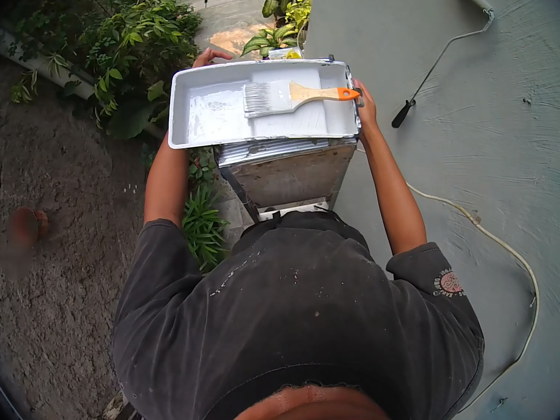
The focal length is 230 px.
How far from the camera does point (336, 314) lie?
0.671 feet

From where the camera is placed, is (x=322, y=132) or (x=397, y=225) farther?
(x=397, y=225)

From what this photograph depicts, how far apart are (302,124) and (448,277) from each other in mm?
341

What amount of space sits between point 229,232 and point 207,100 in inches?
84.27

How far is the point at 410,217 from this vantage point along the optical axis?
0.40m

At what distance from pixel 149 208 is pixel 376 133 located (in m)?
0.48

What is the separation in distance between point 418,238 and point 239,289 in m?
0.35

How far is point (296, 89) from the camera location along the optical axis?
0.34 m

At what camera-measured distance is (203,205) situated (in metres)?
1.89

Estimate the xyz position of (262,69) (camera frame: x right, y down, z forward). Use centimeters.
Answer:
(-3.2, -25.1, 34.8)

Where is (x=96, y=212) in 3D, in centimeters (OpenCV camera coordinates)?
(-127.4, 2.2, 118.2)

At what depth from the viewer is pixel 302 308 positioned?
0.21m

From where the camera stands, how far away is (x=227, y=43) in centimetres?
229.4

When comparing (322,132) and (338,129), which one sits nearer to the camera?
(322,132)

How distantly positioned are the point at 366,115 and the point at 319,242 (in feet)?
0.93

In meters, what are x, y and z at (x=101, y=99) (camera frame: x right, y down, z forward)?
(-1.250, -0.759, 1.050)

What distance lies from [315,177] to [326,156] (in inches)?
4.30

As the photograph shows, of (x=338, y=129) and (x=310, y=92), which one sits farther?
(x=338, y=129)

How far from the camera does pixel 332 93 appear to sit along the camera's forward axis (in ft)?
1.11

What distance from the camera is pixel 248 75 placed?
36.5cm

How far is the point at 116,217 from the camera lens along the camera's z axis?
142.7cm
